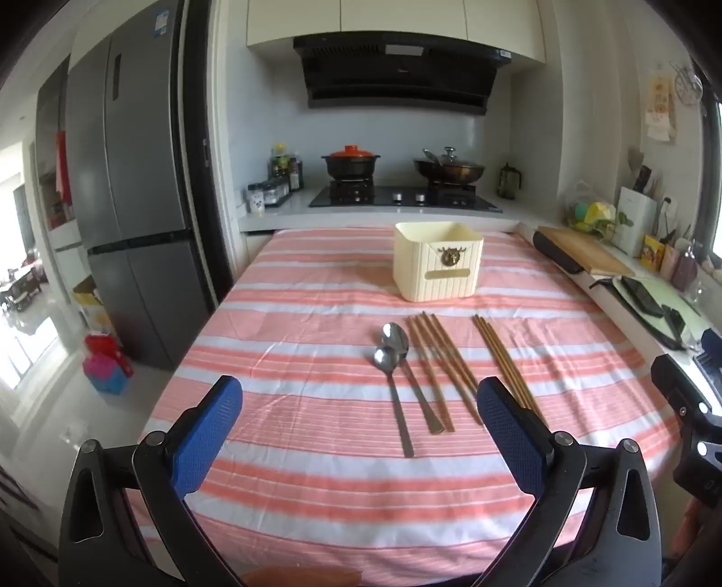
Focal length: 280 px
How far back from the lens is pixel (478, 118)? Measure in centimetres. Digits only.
115.7
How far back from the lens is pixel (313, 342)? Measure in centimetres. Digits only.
44.6
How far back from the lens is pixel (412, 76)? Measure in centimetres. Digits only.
95.1
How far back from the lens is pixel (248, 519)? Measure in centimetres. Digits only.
20.0
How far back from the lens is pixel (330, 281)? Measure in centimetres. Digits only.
61.6
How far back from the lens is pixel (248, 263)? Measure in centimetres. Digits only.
101.4
